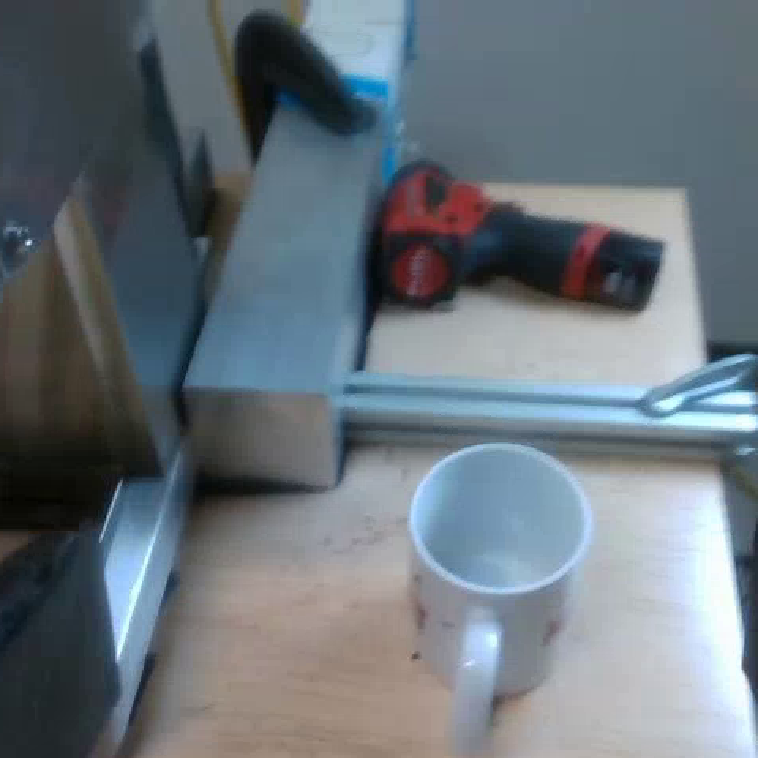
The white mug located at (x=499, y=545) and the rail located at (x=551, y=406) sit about 4 inches from each other.
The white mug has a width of 3 inches.
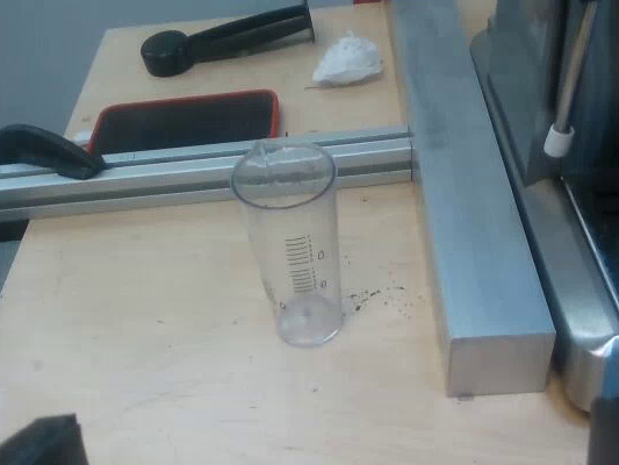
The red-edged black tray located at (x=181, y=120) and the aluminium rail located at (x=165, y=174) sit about 3 inches from each other.
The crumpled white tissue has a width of 2 inches.
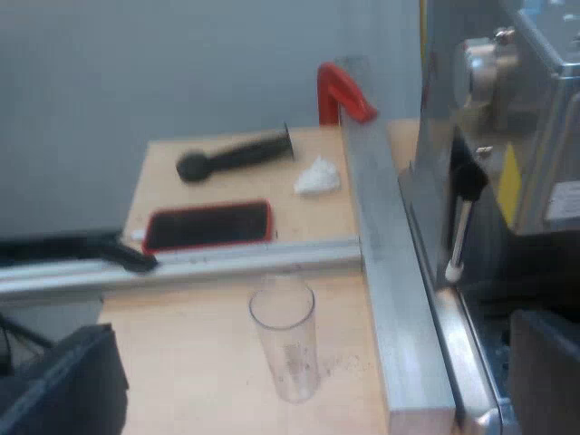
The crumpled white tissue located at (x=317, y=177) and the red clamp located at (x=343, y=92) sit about 5 inches from each other.
